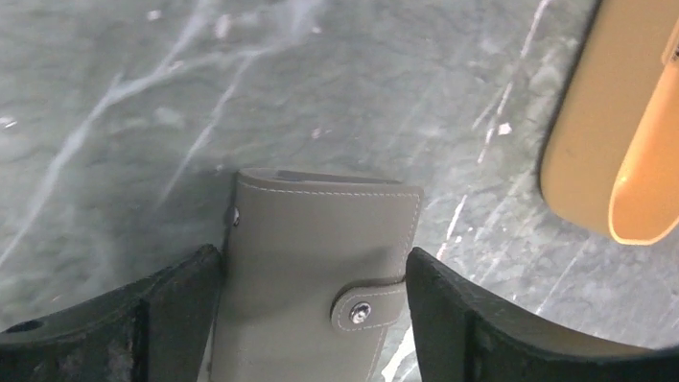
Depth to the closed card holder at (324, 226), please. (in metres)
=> About 0.145 m
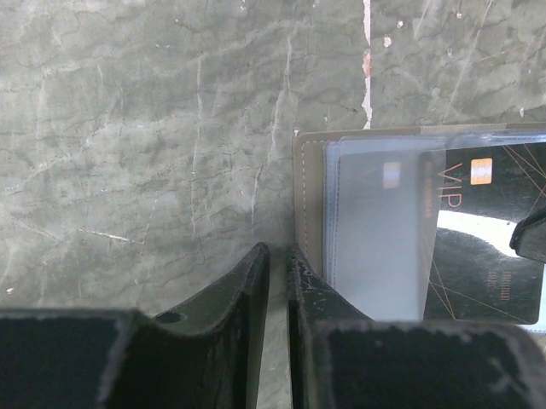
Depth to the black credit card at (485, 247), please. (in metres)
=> About 0.163 m
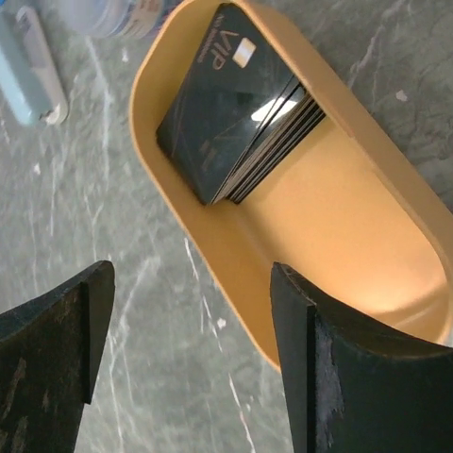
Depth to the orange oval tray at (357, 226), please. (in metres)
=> About 0.198 m
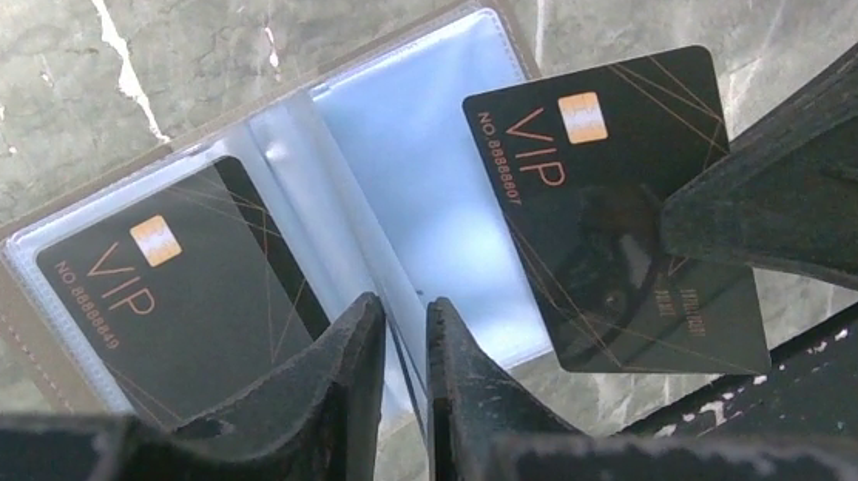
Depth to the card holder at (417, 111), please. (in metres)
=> About 0.187 m
